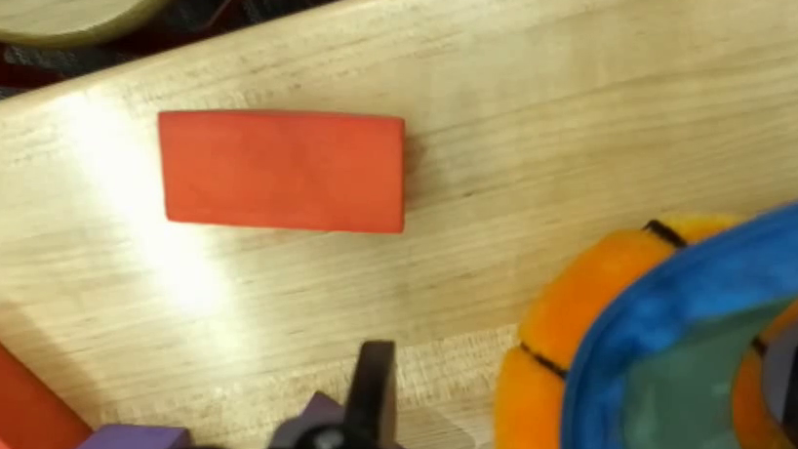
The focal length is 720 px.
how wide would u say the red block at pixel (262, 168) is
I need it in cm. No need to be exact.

4

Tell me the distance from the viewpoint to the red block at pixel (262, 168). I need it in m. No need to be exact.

0.23

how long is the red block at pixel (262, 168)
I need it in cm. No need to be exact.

8

